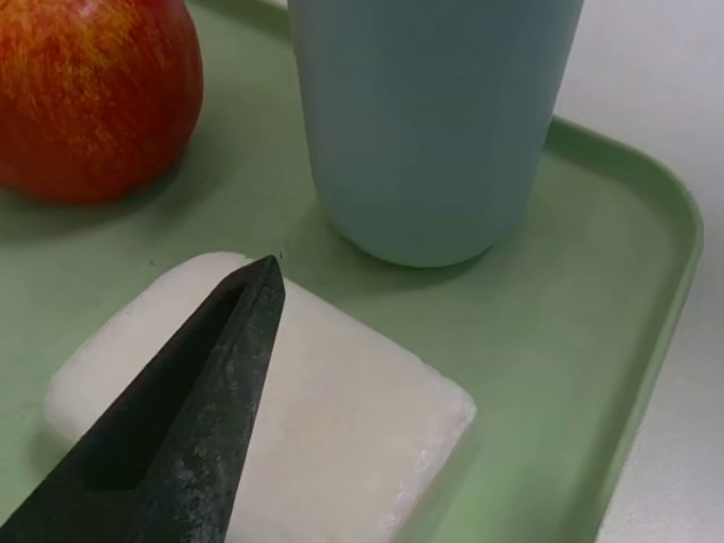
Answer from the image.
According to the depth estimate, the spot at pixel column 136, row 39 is 0.187 m from the camera.
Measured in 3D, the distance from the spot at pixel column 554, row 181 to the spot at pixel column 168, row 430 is 0.182 m.
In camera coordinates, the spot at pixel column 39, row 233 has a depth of 0.224 m.
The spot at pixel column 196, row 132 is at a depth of 0.250 m.
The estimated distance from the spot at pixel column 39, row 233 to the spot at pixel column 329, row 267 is 0.087 m.
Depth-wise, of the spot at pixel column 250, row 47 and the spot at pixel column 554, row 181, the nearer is the spot at pixel column 554, row 181.
